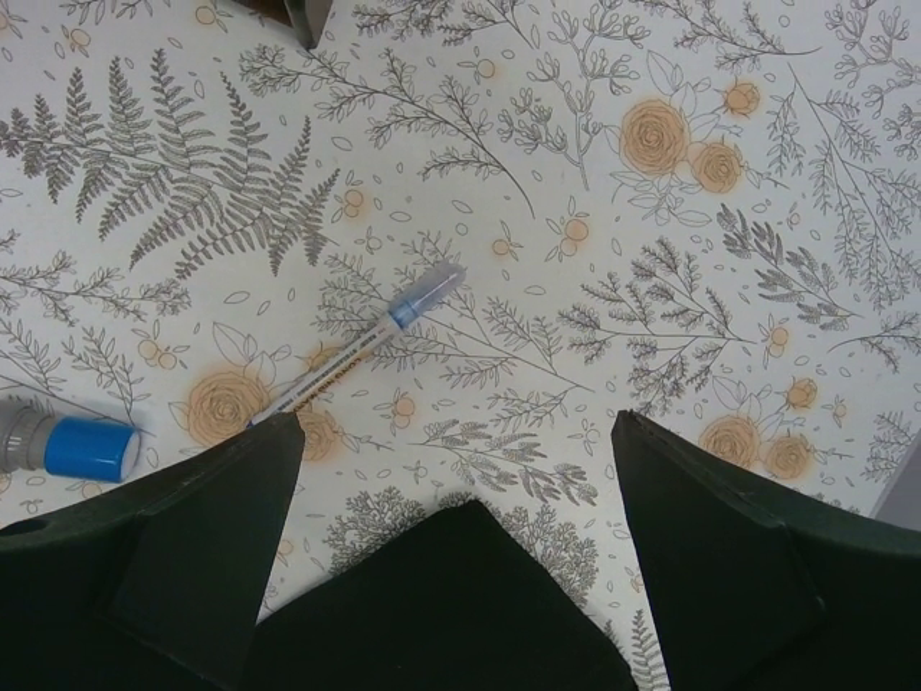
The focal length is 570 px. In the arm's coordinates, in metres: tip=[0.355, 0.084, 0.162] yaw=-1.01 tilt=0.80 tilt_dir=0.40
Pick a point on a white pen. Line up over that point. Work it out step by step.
White pen: at (436, 284)
Where the gripper would land: (414, 365)
Gap right in the image ≈ 0.011 m
Gap up in the image ≈ 0.042 m
Image right, in the arm's axes = (cos(yaw), sin(yaw)) = (cos(-1.01), sin(-1.01)) = (0.532, -0.847)
Image up, in the arm's axes = (-sin(yaw), cos(yaw)) = (0.847, 0.532)
Move = gap right × image right + gap up × image up = 0.011 × (0.532, -0.847) + 0.042 × (0.847, 0.532) = (0.041, 0.013) m
Target = tip + move = (0.355, 0.084) + (0.041, 0.013) = (0.396, 0.097) m
Length of the move = √(0.041² + 0.013²) = 0.043 m
Lined up before moving (within 0.02 m)? 0.043 ≥ 0.02, so no
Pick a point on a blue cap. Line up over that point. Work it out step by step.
Blue cap: at (91, 449)
Where the gripper would land: (414, 365)
Gap right in the image ≈ -0.148 m
Gap up in the image ≈ -0.034 m
Image right, in the arm's axes = (cos(yaw), sin(yaw)) = (cos(-1.01), sin(-1.01)) = (0.532, -0.847)
Image up, in the arm's axes = (-sin(yaw), cos(yaw)) = (0.847, 0.532)
Move = gap right × image right + gap up × image up = -0.148 × (0.532, -0.847) + (-0.034) × (0.847, 0.532) = (-0.108, 0.107) m
Target = tip + move = (0.355, 0.084) + (-0.108, 0.107) = (0.247, 0.191) m
Length of the move = √((-0.108)² + 0.107²) = 0.152 m
Lined up before moving (within 0.02 m)? 0.152 ≥ 0.02, so no
